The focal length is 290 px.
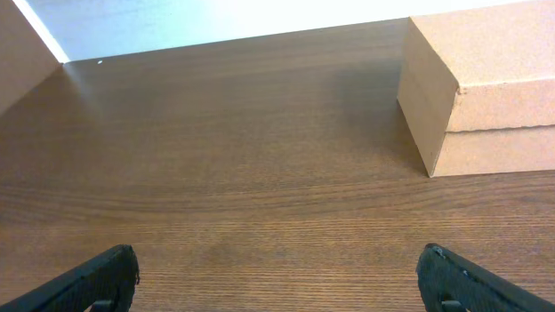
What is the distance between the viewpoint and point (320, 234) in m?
0.244

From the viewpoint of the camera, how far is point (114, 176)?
1.129 feet

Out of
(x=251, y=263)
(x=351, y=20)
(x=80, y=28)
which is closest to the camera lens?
(x=251, y=263)

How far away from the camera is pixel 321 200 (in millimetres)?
269

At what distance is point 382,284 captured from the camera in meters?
0.207

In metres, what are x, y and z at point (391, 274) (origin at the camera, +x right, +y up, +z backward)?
(0.085, -0.088, -0.211)

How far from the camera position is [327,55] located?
469 millimetres

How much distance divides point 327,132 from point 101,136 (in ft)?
1.041

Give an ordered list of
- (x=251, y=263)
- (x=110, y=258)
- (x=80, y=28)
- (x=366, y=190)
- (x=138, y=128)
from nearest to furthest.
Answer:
(x=110, y=258) → (x=251, y=263) → (x=366, y=190) → (x=138, y=128) → (x=80, y=28)

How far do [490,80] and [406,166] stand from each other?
106mm

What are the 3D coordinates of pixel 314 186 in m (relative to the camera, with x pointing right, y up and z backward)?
(0.036, -0.030, -0.282)

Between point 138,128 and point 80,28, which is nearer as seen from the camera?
point 138,128

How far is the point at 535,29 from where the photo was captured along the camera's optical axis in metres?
0.233

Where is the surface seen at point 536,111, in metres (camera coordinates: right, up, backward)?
(0.192, 0.033, -0.209)

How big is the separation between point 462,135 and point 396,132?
0.285ft

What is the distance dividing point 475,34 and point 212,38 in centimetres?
48.1

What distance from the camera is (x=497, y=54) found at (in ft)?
0.714

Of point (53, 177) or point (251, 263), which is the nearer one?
point (251, 263)

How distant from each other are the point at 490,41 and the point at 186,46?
21.07 inches

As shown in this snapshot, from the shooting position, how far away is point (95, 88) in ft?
1.734

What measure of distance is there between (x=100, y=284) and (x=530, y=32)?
0.327 m

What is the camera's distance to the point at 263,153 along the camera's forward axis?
329 mm
